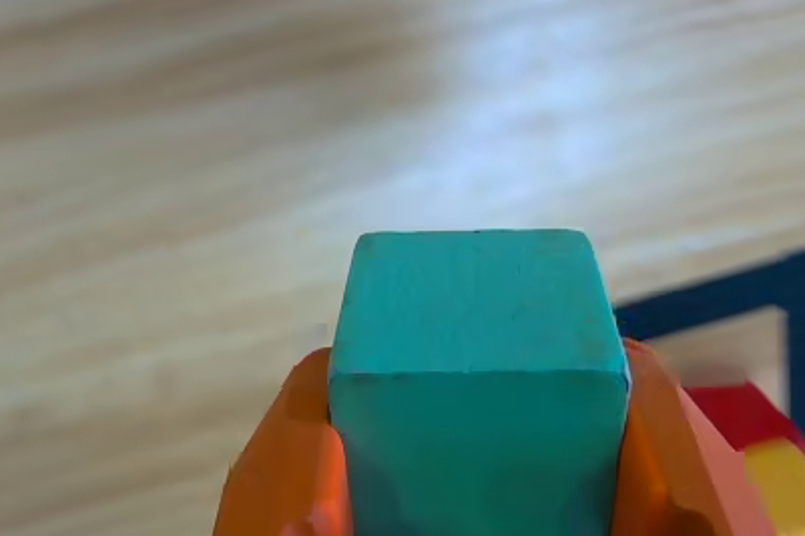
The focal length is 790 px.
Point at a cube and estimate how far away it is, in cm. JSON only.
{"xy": [478, 394], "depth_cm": 11.0}
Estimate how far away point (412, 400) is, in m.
0.11
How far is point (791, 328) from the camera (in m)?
0.28
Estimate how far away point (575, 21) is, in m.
0.22
